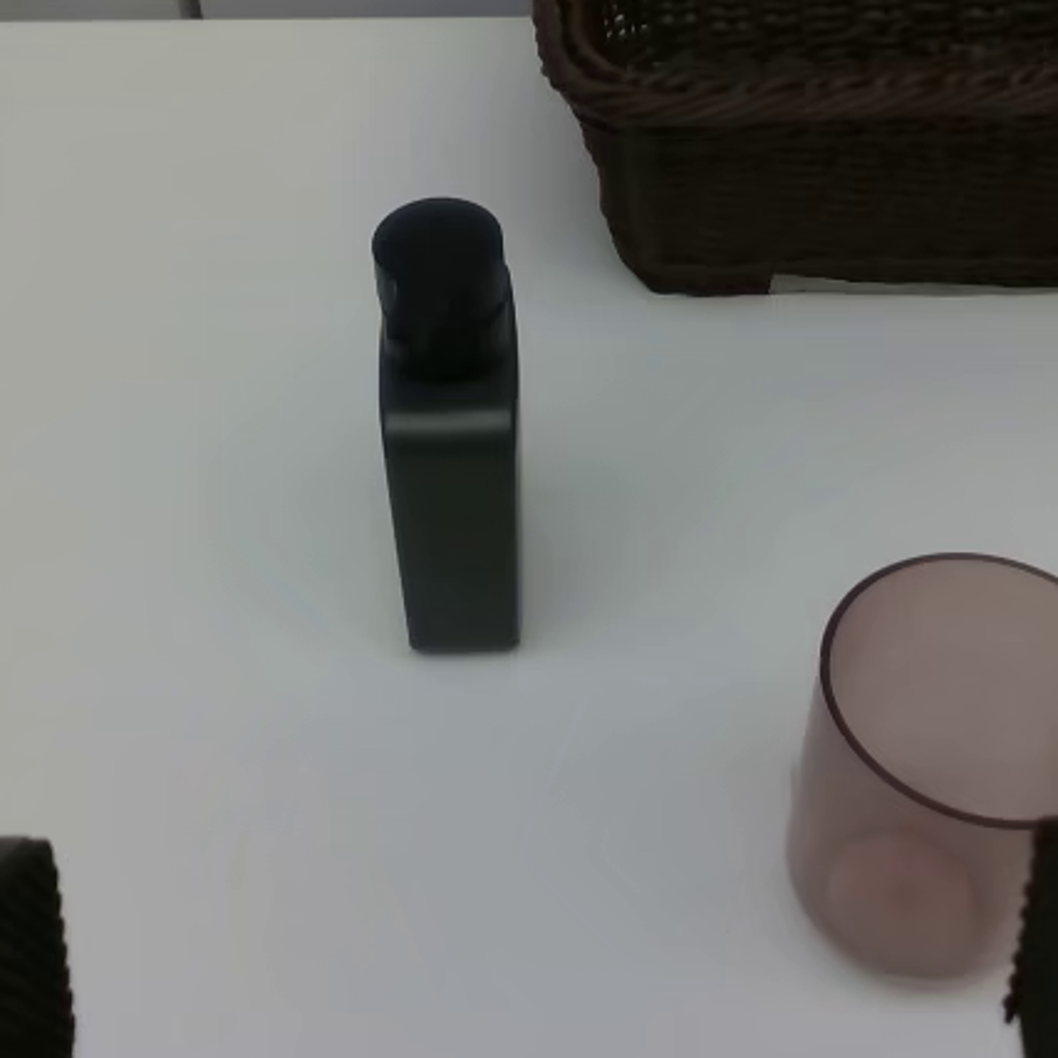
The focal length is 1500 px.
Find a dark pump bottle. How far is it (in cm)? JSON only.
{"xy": [447, 360], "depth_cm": 35.1}
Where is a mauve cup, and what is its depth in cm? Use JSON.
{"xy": [987, 697], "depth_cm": 35.0}
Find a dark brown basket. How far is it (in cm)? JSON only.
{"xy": [1019, 95], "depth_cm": 44.1}
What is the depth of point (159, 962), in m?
0.379
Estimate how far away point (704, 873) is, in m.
0.392
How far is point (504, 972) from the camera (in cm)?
37.6
